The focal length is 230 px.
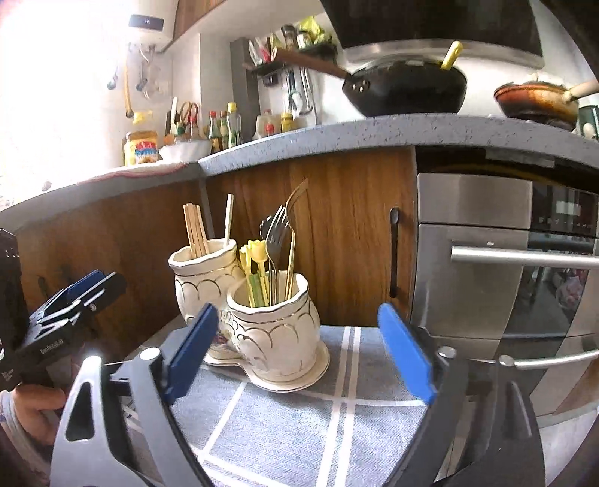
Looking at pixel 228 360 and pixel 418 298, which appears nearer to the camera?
pixel 228 360

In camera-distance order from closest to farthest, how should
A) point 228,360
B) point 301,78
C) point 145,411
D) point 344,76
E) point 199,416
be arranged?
point 145,411 < point 199,416 < point 228,360 < point 344,76 < point 301,78

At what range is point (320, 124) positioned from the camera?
0.88m

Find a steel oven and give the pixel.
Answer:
(505, 262)

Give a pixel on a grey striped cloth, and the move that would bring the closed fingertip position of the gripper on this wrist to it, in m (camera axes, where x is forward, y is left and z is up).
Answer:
(283, 420), offset (0.054, 0.014, -0.139)

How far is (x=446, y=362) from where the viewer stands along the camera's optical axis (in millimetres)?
62

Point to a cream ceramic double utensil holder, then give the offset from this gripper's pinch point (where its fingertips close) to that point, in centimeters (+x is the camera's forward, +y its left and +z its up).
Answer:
[276, 330], offset (5.9, 1.9, -3.6)

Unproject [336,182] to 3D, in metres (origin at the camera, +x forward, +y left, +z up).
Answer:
(0.365, -0.064, 0.104)

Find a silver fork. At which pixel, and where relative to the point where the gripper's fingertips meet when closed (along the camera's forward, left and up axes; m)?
[274, 240], offset (0.127, 0.026, 0.042)

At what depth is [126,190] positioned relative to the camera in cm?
34.2

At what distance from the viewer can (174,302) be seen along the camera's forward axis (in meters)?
0.48

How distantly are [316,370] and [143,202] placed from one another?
45.0 cm

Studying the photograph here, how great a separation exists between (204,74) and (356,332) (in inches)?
44.55

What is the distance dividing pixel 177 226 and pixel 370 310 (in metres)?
0.45

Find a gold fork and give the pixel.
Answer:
(292, 232)

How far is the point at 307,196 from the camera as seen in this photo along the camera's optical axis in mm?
401

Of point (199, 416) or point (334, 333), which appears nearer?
point (199, 416)

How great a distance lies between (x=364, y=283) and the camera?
0.40m

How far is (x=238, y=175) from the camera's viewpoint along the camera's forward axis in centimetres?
46.5

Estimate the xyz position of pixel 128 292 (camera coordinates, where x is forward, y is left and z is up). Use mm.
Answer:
(375, 348, -95)

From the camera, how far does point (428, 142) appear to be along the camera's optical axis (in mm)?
248

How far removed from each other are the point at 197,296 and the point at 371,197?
283 mm
